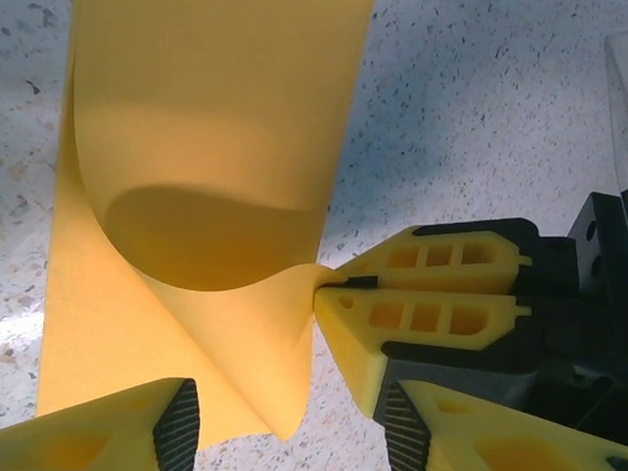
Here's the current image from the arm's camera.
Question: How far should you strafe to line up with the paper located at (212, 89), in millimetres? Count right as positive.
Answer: -23

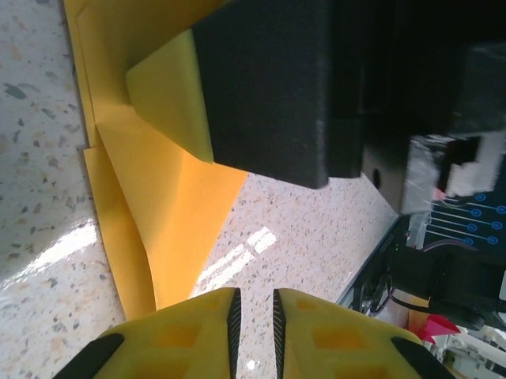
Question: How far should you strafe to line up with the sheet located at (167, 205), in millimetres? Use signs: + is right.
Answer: -38

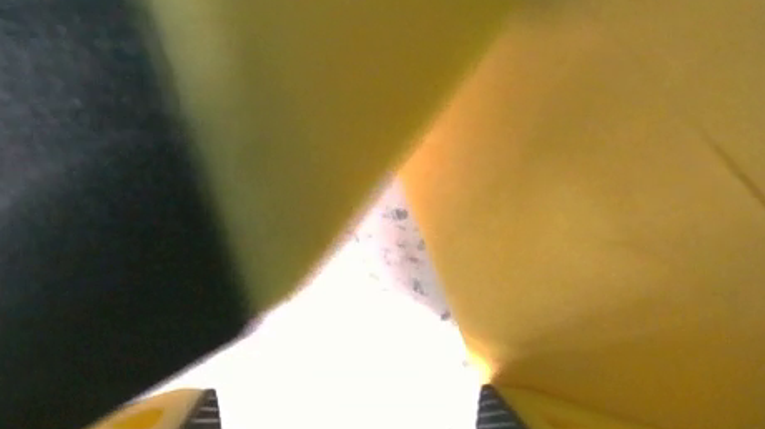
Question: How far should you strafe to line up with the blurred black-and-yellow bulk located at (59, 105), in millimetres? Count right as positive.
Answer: -18

